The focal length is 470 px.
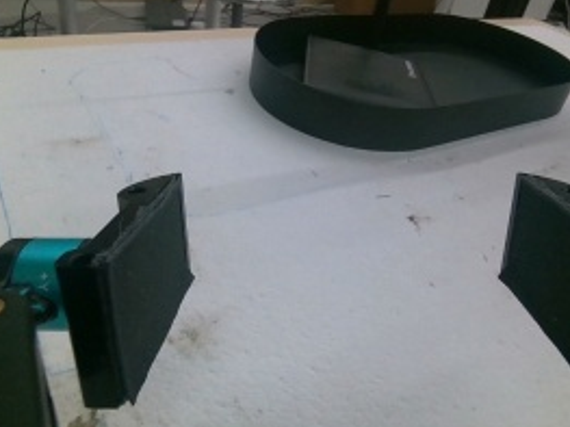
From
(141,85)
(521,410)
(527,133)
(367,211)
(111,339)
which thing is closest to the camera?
(111,339)

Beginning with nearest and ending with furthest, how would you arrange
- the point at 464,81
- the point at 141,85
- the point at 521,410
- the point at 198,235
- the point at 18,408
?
the point at 18,408, the point at 521,410, the point at 198,235, the point at 141,85, the point at 464,81

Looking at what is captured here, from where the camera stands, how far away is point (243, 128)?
0.28 metres

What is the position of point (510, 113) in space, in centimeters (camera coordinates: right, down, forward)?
(16.2, -7.2, 32.7)

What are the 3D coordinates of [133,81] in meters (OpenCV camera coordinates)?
(-0.099, -0.086, 0.308)

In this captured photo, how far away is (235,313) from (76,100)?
17.9 cm

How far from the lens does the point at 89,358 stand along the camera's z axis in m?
0.08

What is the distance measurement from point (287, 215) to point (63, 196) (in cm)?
10.1

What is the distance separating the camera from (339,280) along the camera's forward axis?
19.7cm

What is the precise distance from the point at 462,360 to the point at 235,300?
0.09 m

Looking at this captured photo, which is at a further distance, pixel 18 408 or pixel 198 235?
pixel 198 235

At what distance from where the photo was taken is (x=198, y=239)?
8.03 inches

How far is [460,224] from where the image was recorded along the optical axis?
0.782 feet

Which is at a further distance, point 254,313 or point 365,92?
point 365,92

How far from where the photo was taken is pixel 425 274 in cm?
20.7

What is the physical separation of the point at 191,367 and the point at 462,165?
0.21 m

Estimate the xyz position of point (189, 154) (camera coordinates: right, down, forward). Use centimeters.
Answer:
(-5.1, -3.1, 25.3)

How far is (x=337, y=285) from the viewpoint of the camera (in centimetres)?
19.5

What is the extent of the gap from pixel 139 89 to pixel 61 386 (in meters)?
0.21

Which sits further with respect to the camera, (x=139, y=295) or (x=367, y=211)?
(x=367, y=211)

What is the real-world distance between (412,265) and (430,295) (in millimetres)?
18

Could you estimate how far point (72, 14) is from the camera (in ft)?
5.24

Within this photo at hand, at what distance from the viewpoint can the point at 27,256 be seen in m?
0.08
